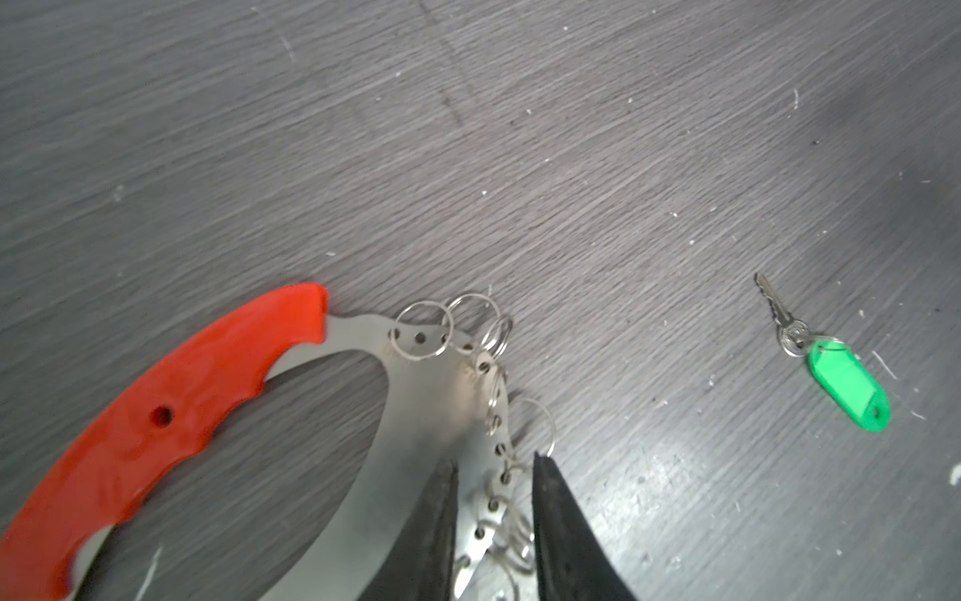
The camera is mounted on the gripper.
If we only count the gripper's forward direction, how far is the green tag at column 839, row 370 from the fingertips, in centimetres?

6.1cm or so.

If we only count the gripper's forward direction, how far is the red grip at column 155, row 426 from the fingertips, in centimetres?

1.7cm or so.

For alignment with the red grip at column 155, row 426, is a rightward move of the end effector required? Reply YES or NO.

NO

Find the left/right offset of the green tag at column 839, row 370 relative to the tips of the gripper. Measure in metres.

Best guess: 0.164m to the right.

